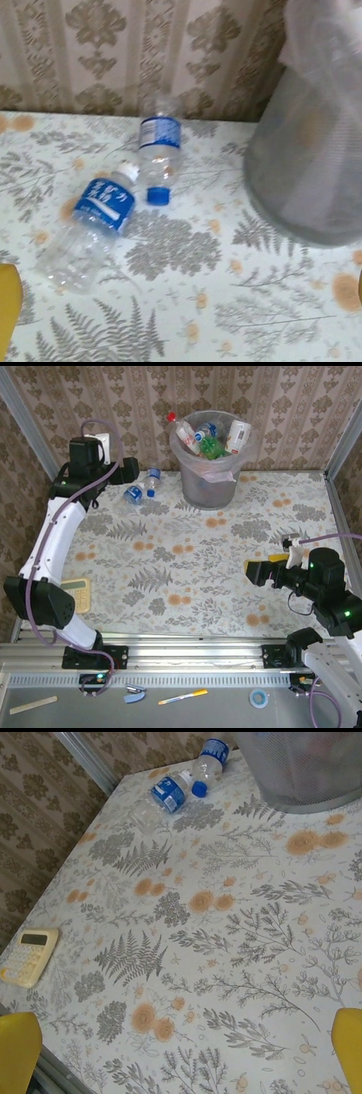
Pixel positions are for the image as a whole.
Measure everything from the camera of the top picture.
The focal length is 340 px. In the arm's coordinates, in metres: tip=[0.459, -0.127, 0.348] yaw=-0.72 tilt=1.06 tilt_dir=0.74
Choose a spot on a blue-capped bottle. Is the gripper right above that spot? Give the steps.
Blue-capped bottle: pixel (159, 149)
Spot straight below the gripper: (129, 356)
Offset right in the picture ≈ 0.019 m
Offset up in the picture ≈ 0.230 m
Picture right, in the arm's axes = (cos(yaw), sin(yaw)) = (cos(-0.72), sin(-0.72)) = (0.752, -0.659)
Picture up, in the arm's axes = (-sin(yaw), cos(yaw)) = (0.659, 0.752)
Move = offset right · picture right + offset up · picture up = 0.019 · (0.752, -0.659) + 0.230 · (0.659, 0.752) = (0.166, 0.160) m
New position = tip + move = (0.459, -0.127) + (0.166, 0.160) = (0.625, 0.033) m
Distance to move = √(0.166² + 0.160²) = 0.231 m
Lined up (within 0.02 m)? 0.231 ≥ 0.02, so no
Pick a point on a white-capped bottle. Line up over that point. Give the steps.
White-capped bottle: pixel (96, 215)
Spot straight below the gripper: (129, 356)
Offset right in the picture ≈ -0.049 m
Offset up in the picture ≈ 0.130 m
Picture right, in the arm's axes = (cos(yaw), sin(yaw)) = (cos(-0.72), sin(-0.72)) = (0.752, -0.659)
Picture up, in the arm's axes = (-sin(yaw), cos(yaw)) = (0.659, 0.752)
Move = offset right · picture right + offset up · picture up = -0.049 · (0.752, -0.659) + 0.130 · (0.659, 0.752) = (0.049, 0.130) m
New position = tip + move = (0.459, -0.127) + (0.049, 0.130) = (0.508, 0.003) m
Distance to move = √(0.049² + 0.130²) = 0.139 m
Lined up already (within 0.02 m)? 0.139 ≥ 0.02, so no
